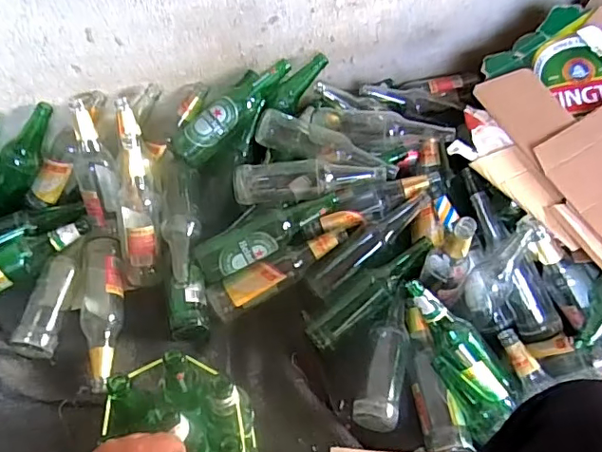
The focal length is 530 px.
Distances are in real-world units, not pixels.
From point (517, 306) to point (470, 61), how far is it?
536mm

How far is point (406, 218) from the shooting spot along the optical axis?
91.7cm

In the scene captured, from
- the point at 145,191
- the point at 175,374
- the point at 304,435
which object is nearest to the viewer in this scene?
the point at 175,374

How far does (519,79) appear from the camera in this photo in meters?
0.902

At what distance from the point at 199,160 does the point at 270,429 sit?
1.548ft

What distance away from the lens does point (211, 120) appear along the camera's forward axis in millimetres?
923

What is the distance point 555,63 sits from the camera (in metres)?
0.943

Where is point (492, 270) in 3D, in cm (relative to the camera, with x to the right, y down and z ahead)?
(31.8, 7.3, 87.9)

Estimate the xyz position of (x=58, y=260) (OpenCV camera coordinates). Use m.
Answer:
(-0.418, 0.060, 0.913)

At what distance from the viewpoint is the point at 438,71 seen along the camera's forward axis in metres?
1.114

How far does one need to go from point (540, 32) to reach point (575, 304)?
49.1 centimetres

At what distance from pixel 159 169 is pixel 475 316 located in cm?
61.6

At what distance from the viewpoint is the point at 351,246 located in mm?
915

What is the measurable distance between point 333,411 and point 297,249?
269 millimetres

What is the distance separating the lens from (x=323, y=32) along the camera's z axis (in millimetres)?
973

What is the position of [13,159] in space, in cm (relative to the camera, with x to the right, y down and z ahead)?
(-49.9, -11.6, 91.9)

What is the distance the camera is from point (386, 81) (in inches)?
42.86

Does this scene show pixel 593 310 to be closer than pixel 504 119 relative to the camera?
Yes

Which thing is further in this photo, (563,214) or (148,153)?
(148,153)

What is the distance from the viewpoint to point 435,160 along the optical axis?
96.6cm

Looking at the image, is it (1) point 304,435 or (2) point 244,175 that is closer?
(1) point 304,435

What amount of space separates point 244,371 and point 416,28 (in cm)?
72.0

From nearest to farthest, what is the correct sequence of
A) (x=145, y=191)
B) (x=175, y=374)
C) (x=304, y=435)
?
(x=175, y=374)
(x=304, y=435)
(x=145, y=191)
